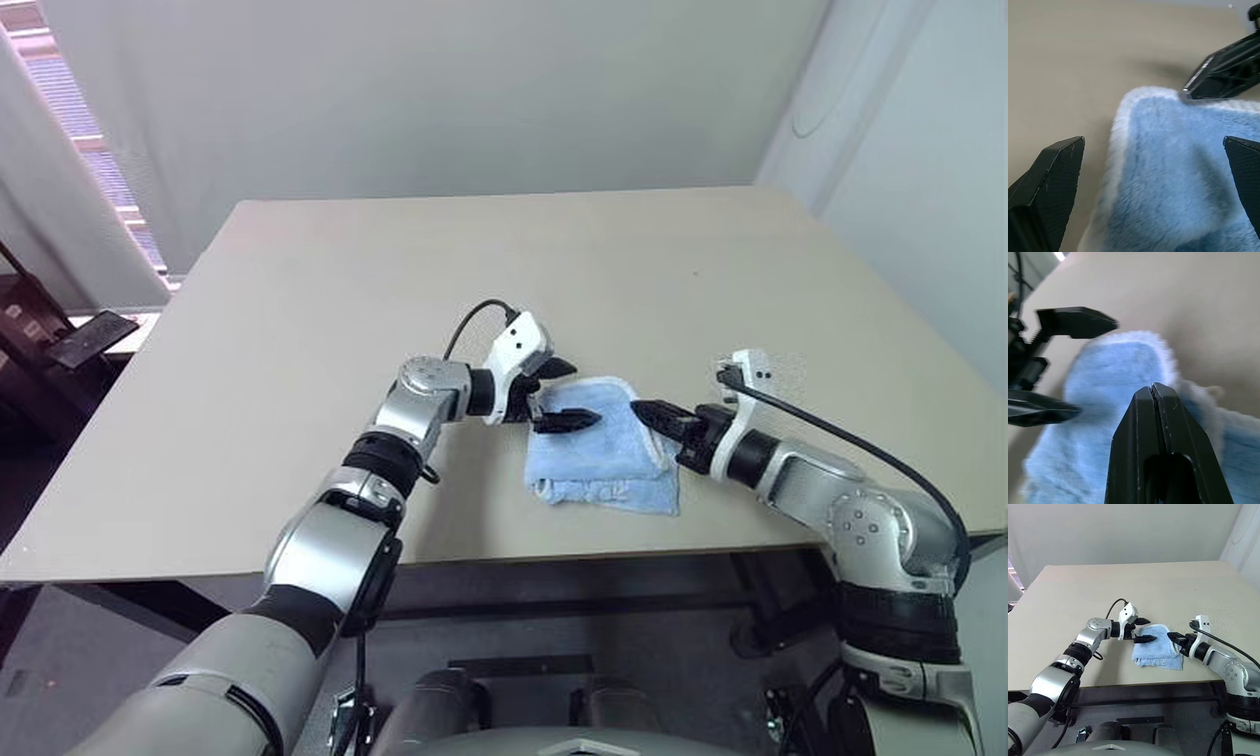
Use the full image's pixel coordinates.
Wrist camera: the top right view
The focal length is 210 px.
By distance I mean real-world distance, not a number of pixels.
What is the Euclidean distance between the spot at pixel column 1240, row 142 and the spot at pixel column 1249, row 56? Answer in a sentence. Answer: The distance from the spot at pixel column 1240, row 142 to the spot at pixel column 1249, row 56 is 0.074 m.
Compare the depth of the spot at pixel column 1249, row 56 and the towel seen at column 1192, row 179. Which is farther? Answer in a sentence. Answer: Of the spot at pixel column 1249, row 56 and the towel seen at column 1192, row 179, the one with the larger depth is the spot at pixel column 1249, row 56.
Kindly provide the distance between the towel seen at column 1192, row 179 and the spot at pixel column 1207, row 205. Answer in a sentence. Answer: The towel seen at column 1192, row 179 and the spot at pixel column 1207, row 205 sit about 0.015 m from each other.
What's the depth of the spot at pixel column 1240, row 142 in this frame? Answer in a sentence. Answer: The depth of the spot at pixel column 1240, row 142 is 0.092 m.
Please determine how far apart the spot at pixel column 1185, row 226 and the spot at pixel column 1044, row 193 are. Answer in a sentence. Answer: Going straight from the spot at pixel column 1185, row 226 to the spot at pixel column 1044, row 193 covers 0.068 m.
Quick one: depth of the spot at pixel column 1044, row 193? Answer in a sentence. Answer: The depth at the spot at pixel column 1044, row 193 is 0.062 m.
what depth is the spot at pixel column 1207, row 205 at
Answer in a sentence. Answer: Judging by eye, the spot at pixel column 1207, row 205 is 0.105 m from the camera.
